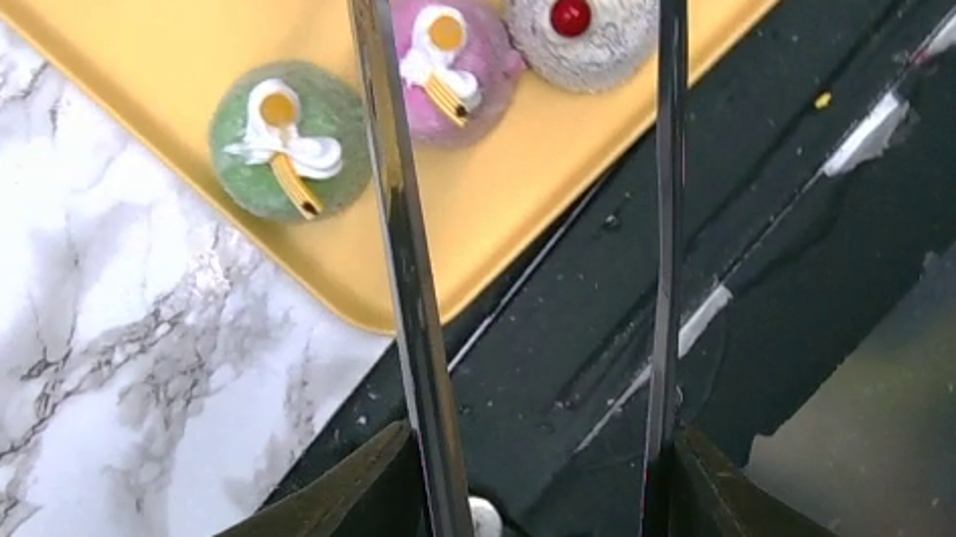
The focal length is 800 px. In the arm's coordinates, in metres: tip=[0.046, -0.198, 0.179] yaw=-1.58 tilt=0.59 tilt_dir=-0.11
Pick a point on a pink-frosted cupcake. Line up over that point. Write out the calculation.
Pink-frosted cupcake: at (458, 61)
Going straight down, the gripper lands at: (531, 265)
Offset right in the picture: about -0.023 m
Offset up in the picture: about 0.075 m
Picture right, in the arm's axes = (cos(yaw), sin(yaw)) = (cos(-1.58), sin(-1.58)) = (-0.009, -1.000)
Picture up, in the arm's axes = (-sin(yaw), cos(yaw)) = (1.000, -0.009)
Move = offset right * picture right + offset up * picture up = -0.023 * (-0.009, -1.000) + 0.075 * (1.000, -0.009) = (0.075, 0.022) m
Target = tip + move = (0.046, -0.198) + (0.075, 0.022) = (0.121, -0.176) m
Distance to move = sqrt(0.075^2 + 0.022^2) = 0.078 m
Lined up already (within 0.02 m)? 0.078 >= 0.02, so no
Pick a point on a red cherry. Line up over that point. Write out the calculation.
Red cherry: at (570, 11)
Going straight down, the gripper lands at: (531, 265)
Offset right in the picture: about 0.013 m
Offset up in the picture: about 0.089 m
Picture right, in the arm's axes = (cos(yaw), sin(yaw)) = (cos(-1.58), sin(-1.58)) = (-0.009, -1.000)
Picture up, in the arm's axes = (-sin(yaw), cos(yaw)) = (1.000, -0.009)
Move = offset right * picture right + offset up * picture up = 0.013 * (-0.009, -1.000) + 0.089 * (1.000, -0.009) = (0.089, -0.014) m
Target = tip + move = (0.046, -0.198) + (0.089, -0.014) = (0.135, -0.212) m
Distance to move = sqrt(0.089^2 + (-0.014)^2) = 0.090 m
Lined up already (within 0.02 m)? 0.090 >= 0.02, so no
